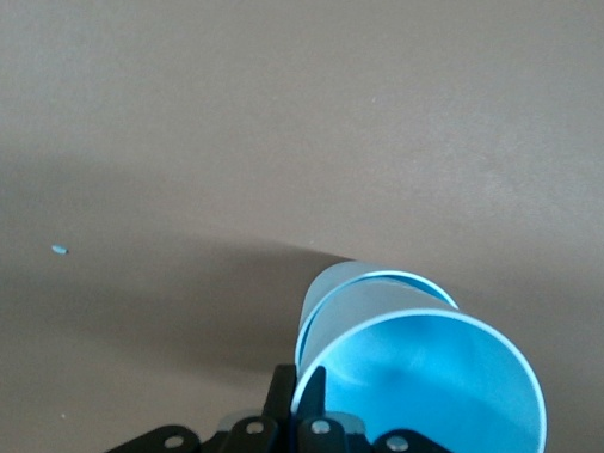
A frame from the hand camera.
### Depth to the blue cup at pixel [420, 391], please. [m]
The camera is 0.194 metres from the blue cup at pixel [420, 391].

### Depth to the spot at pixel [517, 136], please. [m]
The camera is 0.267 metres from the spot at pixel [517, 136].

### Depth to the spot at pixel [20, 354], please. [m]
The camera is 0.258 metres from the spot at pixel [20, 354].

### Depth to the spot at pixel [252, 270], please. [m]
The camera is 0.263 metres from the spot at pixel [252, 270].

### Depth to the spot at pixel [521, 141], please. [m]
The camera is 0.267 metres from the spot at pixel [521, 141].

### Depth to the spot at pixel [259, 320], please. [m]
The camera is 0.267 metres from the spot at pixel [259, 320].

